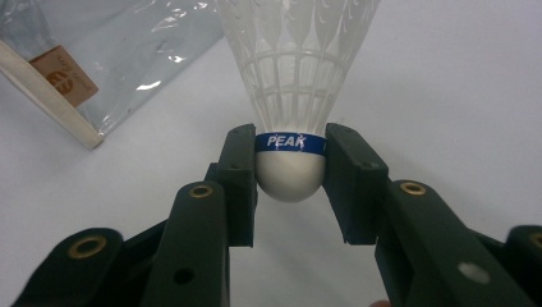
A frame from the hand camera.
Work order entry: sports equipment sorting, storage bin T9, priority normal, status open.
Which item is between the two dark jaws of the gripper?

A shuttlecock

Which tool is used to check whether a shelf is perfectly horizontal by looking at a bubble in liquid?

A spirit level

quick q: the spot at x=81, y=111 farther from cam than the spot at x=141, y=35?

no

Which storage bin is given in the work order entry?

Bin T9

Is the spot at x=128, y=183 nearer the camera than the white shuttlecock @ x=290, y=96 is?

no

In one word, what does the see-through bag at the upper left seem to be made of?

Plastic

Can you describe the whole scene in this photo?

A dark gripper is holding a white shuttlecock with a blue band by its rounded base. A clear bag with a brown label lies at the upper left. The surface behind them is plain and pale.

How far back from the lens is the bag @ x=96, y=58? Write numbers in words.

twenty-two centimetres

